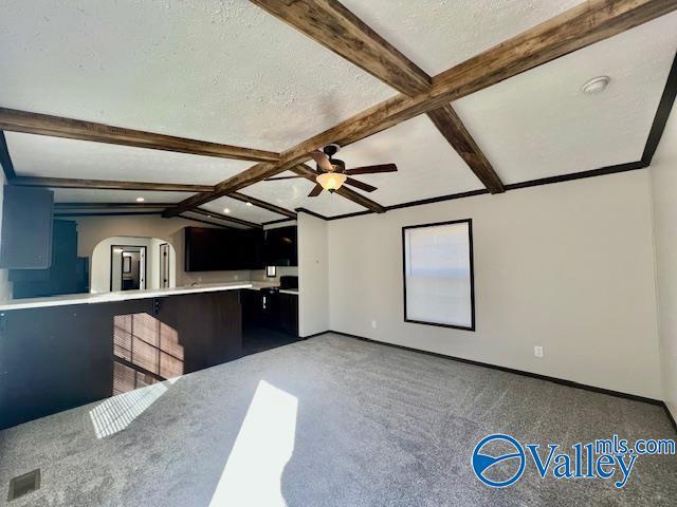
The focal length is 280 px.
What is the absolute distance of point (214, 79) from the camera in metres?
1.79

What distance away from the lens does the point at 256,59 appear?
1661mm

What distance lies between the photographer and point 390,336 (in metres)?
4.88

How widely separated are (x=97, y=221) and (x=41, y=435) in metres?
4.23

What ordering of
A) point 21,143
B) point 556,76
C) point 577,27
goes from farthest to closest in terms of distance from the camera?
point 21,143 > point 556,76 > point 577,27

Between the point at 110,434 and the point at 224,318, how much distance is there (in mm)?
1899

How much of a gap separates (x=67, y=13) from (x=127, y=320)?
3.06 metres

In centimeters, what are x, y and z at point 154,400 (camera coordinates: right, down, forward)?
(-201, 161, 302)

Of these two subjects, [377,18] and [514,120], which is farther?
[514,120]

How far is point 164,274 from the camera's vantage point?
287 inches

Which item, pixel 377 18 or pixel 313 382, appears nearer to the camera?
pixel 377 18

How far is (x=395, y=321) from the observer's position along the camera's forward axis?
4824 mm

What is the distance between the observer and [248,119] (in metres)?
2.33

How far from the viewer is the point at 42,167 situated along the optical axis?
285 centimetres

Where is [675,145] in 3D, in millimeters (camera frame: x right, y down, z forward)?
(2495, -803, 2047)

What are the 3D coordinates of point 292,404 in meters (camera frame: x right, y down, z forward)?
(-0.48, 1.58, 2.90)

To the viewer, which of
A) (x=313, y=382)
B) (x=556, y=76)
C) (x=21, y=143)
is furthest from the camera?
(x=313, y=382)

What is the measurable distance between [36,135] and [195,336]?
2.71m

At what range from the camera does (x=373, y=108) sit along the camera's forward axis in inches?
90.0

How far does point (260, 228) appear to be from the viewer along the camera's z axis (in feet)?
23.5

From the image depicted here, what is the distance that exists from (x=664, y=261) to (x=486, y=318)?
1.81 meters

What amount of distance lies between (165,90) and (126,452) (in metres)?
2.73

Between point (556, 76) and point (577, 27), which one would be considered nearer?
point (577, 27)
